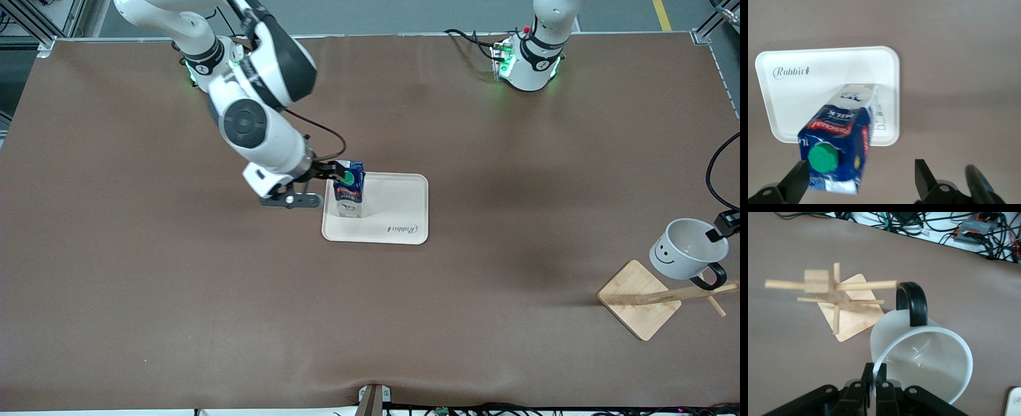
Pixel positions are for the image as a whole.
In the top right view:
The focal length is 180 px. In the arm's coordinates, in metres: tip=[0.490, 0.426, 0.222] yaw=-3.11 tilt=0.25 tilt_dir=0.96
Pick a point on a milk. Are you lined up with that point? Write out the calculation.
Milk: at (841, 139)
Where the gripper would land: (883, 93)
Error right in the picture ~ -0.028 m
Error up in the picture ~ 0.007 m, after correcting for the viewing angle (in raw pixels, the point is below the landing spot)
Picture right, in the arm's axes = (cos(yaw), sin(yaw)) = (cos(-3.11), sin(-3.11)) = (-1.000, -0.032)
Picture up, in the arm's axes = (-sin(yaw), cos(yaw)) = (0.032, -1.000)
Move = error right * picture right + error up * picture up = -0.028 * (-1.000, -0.032) + 0.007 * (0.032, -1.000) = (0.028, -0.006) m
Target = tip + move = (0.490, 0.426) + (0.028, -0.006) = (0.518, 0.420) m
Length of the move = sqrt(0.028**2 + (-0.006)**2) = 0.029 m
Lined up (within 0.02 m)? 0.029 >= 0.02, so no
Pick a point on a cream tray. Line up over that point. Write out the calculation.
Cream tray: at (817, 78)
Where the gripper would land: (883, 93)
Error right in the picture ~ -0.140 m
Error up in the picture ~ 0.028 m
Picture right, in the arm's axes = (cos(yaw), sin(yaw)) = (cos(-3.11), sin(-3.11)) = (-1.000, -0.032)
Picture up, in the arm's axes = (-sin(yaw), cos(yaw)) = (0.032, -1.000)
Move = error right * picture right + error up * picture up = -0.140 * (-1.000, -0.032) + 0.028 * (0.032, -1.000) = (0.141, -0.024) m
Target = tip + move = (0.490, 0.426) + (0.141, -0.024) = (0.631, 0.402) m
Length of the move = sqrt(0.141**2 + (-0.024)**2) = 0.143 m
Lined up before the move (within 0.02 m)? 0.143 >= 0.02, so no
